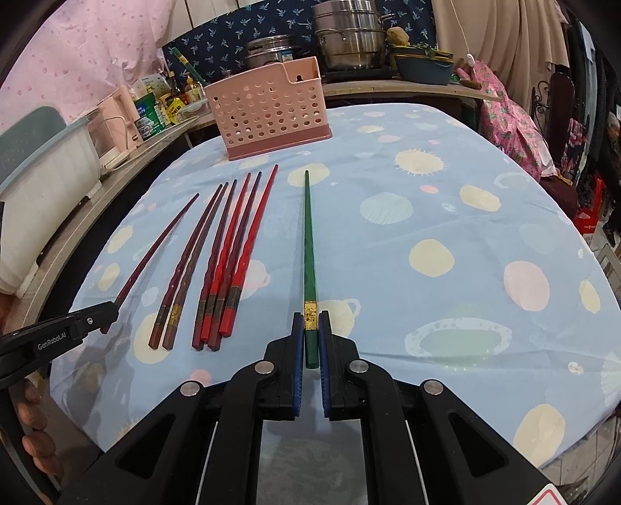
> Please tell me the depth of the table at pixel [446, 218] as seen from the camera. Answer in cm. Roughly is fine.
19 cm
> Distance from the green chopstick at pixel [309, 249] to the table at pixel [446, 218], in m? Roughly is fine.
0.13 m
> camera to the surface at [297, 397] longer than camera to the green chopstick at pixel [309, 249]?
nope
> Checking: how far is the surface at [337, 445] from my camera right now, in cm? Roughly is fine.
10 cm
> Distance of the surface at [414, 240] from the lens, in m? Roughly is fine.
0.18 m
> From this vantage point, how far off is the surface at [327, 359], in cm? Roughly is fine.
8 cm
